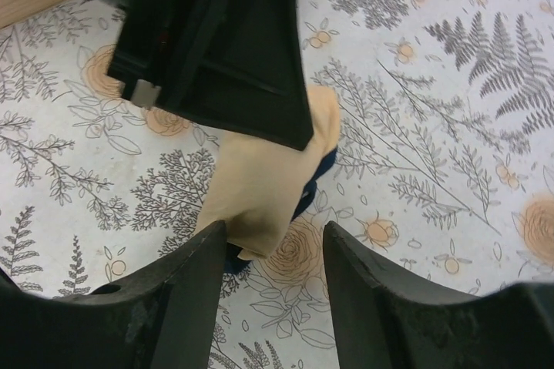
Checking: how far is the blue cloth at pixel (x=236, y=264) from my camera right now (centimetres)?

I'd say 17.4 cm.

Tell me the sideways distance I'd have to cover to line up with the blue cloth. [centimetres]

Just about 1.9 cm left.

